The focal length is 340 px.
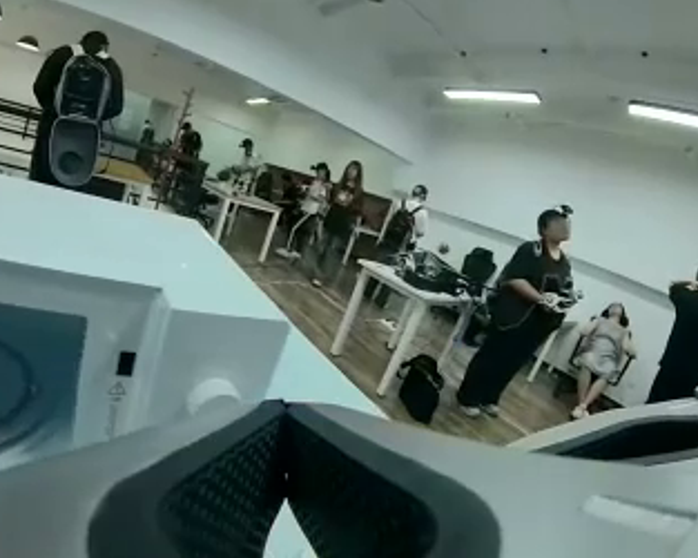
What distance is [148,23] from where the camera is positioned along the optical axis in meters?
2.56

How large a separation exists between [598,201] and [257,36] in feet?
16.03

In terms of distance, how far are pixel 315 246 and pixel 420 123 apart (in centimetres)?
295.5

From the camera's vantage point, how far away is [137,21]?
2476 millimetres

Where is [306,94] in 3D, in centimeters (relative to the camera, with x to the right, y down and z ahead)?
(-51.6, -249.4, 411.7)

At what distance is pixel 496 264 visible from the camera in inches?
198.80

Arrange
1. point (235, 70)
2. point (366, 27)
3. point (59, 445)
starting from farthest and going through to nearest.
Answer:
point (366, 27)
point (235, 70)
point (59, 445)

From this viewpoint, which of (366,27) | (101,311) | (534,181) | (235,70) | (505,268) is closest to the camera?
(101,311)

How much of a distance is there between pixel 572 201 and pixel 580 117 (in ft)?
3.80

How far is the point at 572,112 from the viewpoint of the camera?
13.109 ft

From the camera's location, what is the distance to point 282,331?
25.1cm

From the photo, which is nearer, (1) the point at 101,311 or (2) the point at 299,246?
(1) the point at 101,311

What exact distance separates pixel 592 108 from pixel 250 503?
17.729 ft

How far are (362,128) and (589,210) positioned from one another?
3445mm

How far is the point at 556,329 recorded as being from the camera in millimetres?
2328

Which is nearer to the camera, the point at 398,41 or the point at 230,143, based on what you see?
the point at 398,41

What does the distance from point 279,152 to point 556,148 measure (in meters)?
4.20

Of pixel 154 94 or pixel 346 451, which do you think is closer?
pixel 346 451

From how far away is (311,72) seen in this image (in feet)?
13.15

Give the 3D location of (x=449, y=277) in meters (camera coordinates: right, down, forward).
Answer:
(0.725, -0.002, 2.440)

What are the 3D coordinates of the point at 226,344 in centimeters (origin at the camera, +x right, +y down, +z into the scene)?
(-8.4, 4.7, 22.3)

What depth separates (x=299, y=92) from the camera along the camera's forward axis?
13.260 feet

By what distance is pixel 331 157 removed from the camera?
17.932 feet
